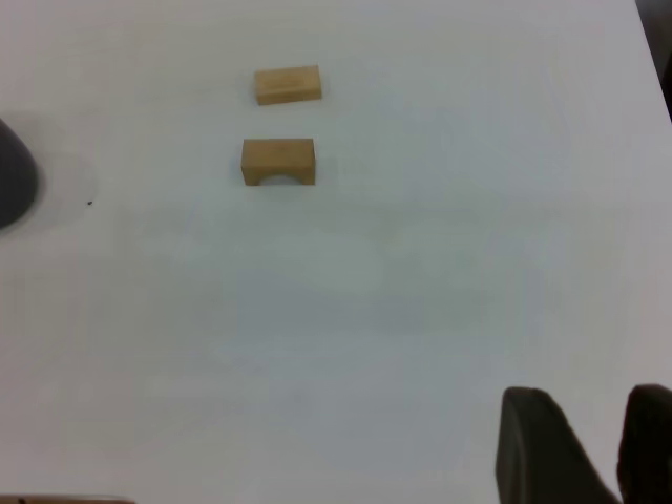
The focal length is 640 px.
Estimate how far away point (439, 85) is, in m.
0.599
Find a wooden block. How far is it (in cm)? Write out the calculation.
Position in the image: (284, 84)
Edge pixels: (255, 88), (321, 82)
Apparent span = √((321 - 255)² + (88 - 82)²) = 66 px
Real span ≈ 6.0 cm
Distance from the camera = focal length × real span / apparent span = 640 × 6.0 / 66 = 58.2 cm
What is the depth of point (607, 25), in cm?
63.2
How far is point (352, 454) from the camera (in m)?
0.440
